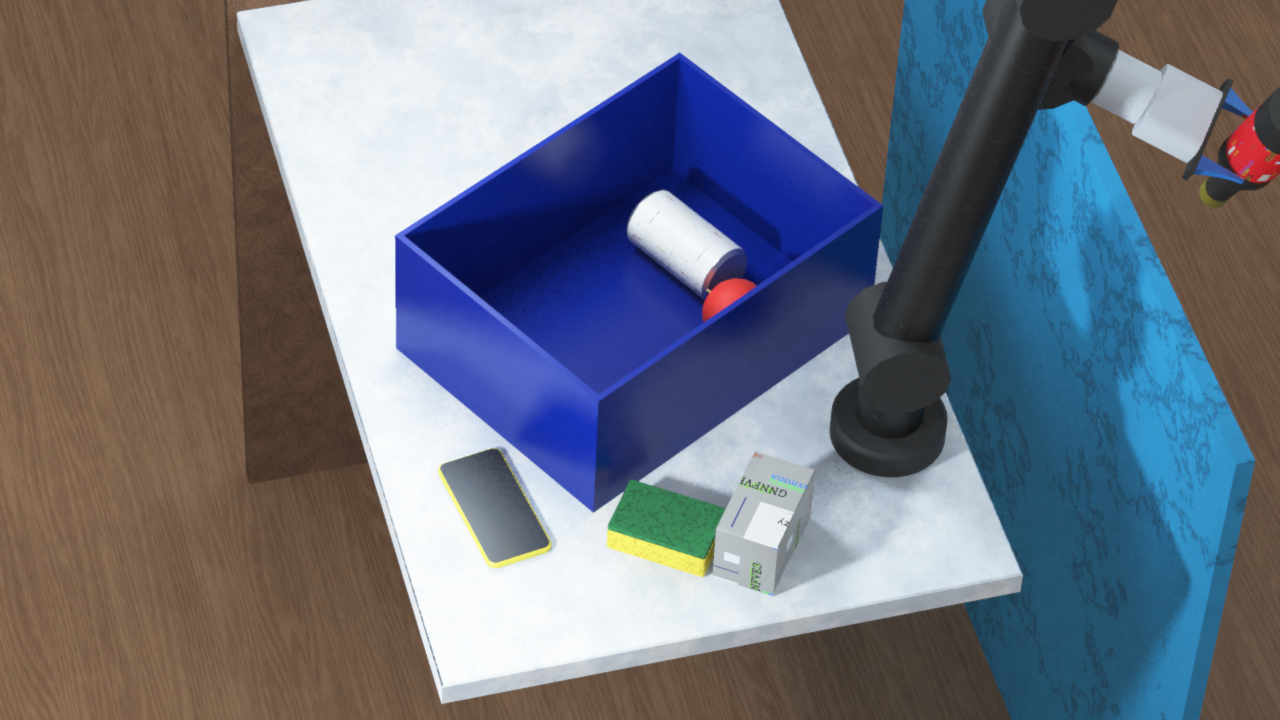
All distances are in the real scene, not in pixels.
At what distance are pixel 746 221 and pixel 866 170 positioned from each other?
1.227m

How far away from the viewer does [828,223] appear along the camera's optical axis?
4557 mm

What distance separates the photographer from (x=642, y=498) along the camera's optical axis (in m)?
4.379

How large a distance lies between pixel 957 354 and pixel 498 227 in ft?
2.847

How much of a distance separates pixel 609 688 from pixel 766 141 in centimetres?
96.4

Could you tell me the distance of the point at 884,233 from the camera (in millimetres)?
5448

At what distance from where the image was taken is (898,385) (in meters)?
4.360

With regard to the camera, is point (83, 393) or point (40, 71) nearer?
point (83, 393)

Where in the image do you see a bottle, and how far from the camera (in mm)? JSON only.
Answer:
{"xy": [1248, 154], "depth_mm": 4201}

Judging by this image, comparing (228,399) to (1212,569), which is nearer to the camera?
(1212,569)

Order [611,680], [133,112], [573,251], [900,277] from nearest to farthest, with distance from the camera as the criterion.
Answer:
1. [900,277]
2. [573,251]
3. [611,680]
4. [133,112]

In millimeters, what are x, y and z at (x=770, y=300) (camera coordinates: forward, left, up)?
(4418, -132, 60)

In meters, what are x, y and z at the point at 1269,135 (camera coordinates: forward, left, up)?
(4.151, -0.596, 0.213)

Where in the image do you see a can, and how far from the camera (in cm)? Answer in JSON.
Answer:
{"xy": [684, 243], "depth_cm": 457.6}

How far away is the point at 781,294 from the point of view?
14.526 feet

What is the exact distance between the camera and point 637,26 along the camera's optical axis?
16.023ft

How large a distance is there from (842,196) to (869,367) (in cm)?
24.6

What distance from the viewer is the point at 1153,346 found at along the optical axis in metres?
4.505

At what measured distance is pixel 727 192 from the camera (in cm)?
467.4
